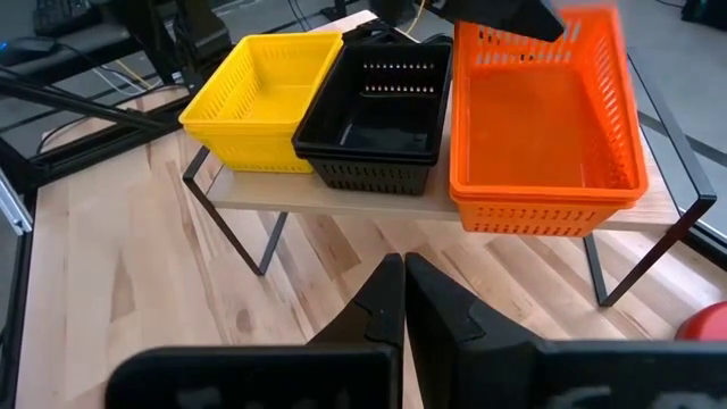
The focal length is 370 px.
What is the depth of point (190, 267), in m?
0.497
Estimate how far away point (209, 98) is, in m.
0.347
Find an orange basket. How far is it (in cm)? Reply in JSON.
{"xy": [549, 169], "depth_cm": 30.0}
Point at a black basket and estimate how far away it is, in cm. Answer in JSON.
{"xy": [367, 138], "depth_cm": 36.7}
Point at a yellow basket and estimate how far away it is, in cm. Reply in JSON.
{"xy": [261, 84], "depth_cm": 43.0}
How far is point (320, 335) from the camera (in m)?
0.062
